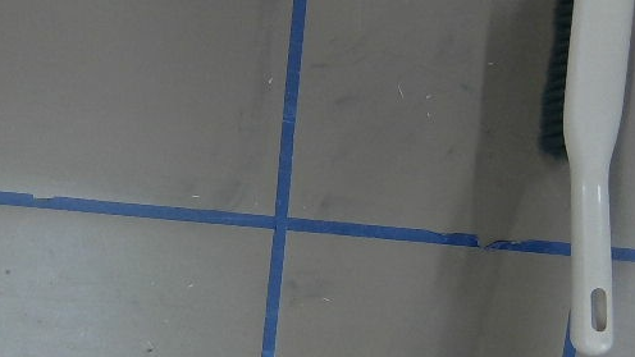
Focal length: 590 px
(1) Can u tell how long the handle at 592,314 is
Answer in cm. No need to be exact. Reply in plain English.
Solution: Based on the photo, the length of the handle at 592,314 is estimated at 12 centimeters.
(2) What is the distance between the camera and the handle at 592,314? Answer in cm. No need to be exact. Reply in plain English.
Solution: The handle at 592,314 appears at a camera distance of 38 centimeters.
